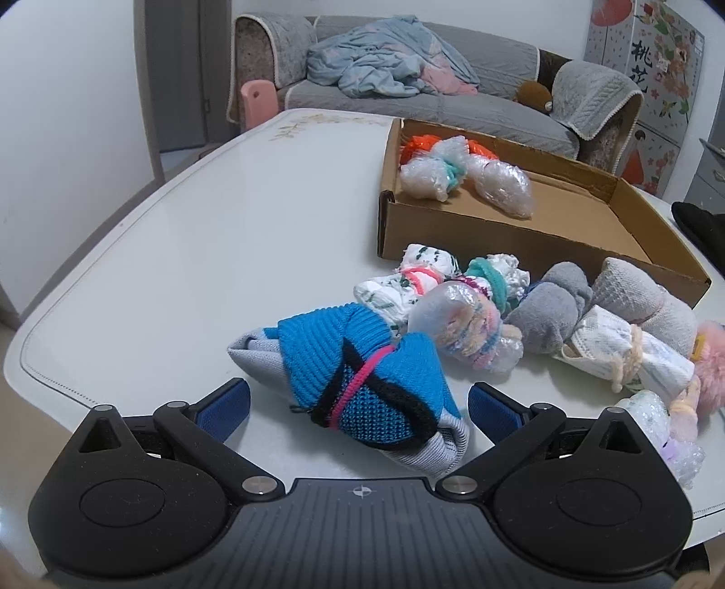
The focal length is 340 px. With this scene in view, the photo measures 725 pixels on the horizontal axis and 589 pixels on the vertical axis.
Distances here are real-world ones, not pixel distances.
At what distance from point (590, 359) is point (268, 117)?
1.282m

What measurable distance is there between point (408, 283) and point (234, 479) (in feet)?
0.478

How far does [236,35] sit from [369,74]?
0.565 m

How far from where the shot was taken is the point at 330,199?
0.308 metres

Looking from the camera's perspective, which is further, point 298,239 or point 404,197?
point 404,197

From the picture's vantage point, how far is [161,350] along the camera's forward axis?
175mm

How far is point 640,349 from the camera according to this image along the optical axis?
0.478ft

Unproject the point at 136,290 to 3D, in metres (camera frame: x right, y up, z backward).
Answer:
(-0.165, 0.012, -0.208)

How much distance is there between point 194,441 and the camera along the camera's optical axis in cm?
7.3

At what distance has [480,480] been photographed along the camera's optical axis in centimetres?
6.1

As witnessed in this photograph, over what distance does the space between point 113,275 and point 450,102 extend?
1329mm

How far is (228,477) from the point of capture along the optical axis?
6.1 cm

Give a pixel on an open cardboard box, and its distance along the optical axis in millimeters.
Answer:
(499, 236), 215 millimeters

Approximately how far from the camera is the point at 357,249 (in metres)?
0.252

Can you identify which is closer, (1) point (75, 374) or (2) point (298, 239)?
(1) point (75, 374)

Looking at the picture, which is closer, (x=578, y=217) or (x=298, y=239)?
(x=298, y=239)

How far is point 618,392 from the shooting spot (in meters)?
0.155

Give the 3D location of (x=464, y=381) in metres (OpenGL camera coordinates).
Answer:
(0.056, -0.040, -0.176)

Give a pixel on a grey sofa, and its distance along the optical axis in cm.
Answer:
[431, 109], 109.5 cm

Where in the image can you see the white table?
(204, 254)
